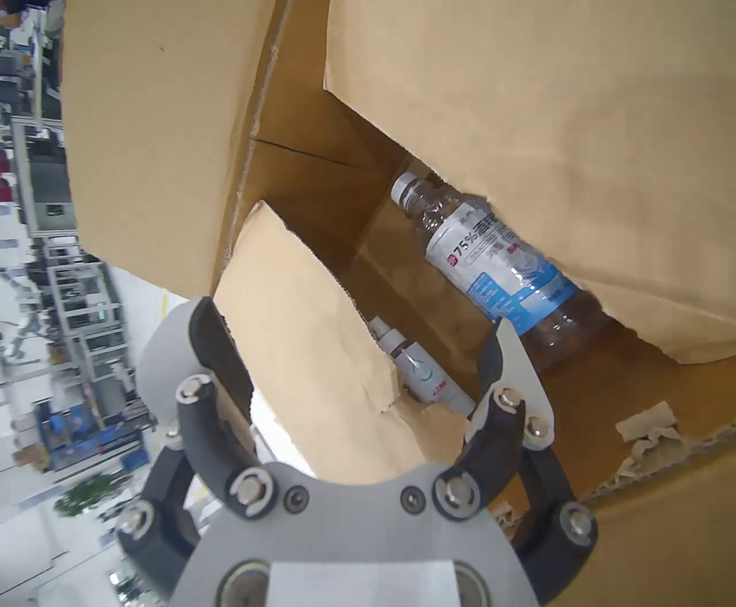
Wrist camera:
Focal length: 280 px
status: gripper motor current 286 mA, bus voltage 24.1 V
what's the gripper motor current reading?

286 mA

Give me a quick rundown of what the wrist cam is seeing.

The gripper is open over a cardboard box with its flaps up. Inside are a large clear bottle with a white and blue label and a smaller white bottle partly hidden by a flap. A bright workspace with frames and equipment shows in the background on the left.

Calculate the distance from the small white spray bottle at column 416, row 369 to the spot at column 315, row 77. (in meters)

Approximately 0.225m.

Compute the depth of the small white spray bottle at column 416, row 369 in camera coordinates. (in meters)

0.245m or so.

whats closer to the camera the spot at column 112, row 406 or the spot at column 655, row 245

The spot at column 655, row 245.

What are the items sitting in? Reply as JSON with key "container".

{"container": "open cardboard box"}

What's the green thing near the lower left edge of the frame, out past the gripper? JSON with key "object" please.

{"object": "leafy green plant"}

